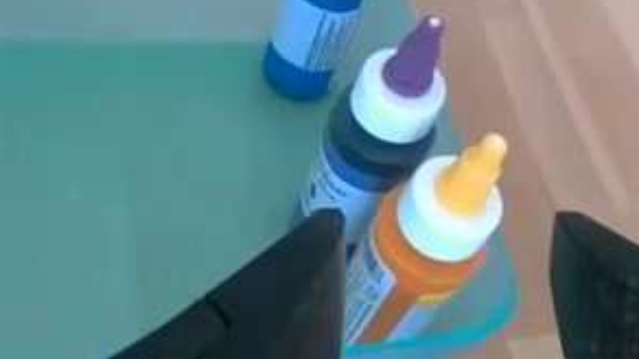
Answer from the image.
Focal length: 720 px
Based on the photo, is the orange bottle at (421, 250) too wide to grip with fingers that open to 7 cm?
No
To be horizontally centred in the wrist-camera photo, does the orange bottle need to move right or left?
Left
